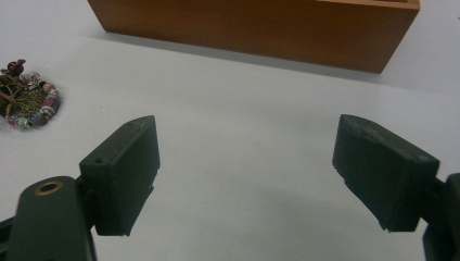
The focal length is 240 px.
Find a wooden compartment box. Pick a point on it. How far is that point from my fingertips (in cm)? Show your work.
Where the fingertips would meet: at (248, 144), depth ≈ 11.2 cm
Wooden compartment box: at (344, 34), depth ≈ 16.6 cm
Forward = object depth − fingertip depth = 16.6 − 11.2 = 5.4 cm
Right of the fingertips ≈ 7.2 cm
Down from the fingertips ≈ -7.4 cm
Total distance = √(forward² + right² + down²) = √(5.4² + 7.2² + (-7.4)²) = 11.7 cm
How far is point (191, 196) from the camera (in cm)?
13.8
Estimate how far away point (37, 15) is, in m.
0.267
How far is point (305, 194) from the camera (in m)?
0.135
